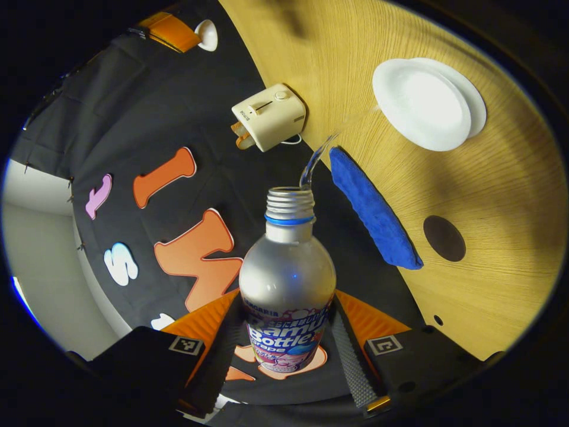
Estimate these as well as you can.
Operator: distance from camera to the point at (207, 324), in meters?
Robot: 0.09 m.
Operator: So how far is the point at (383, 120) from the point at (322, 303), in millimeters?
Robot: 254 mm.
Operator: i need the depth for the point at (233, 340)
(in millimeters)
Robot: 93 mm.
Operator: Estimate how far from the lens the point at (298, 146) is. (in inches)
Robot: 23 in.
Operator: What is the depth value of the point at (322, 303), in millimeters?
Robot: 102 mm.
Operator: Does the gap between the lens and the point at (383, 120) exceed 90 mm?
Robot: Yes.
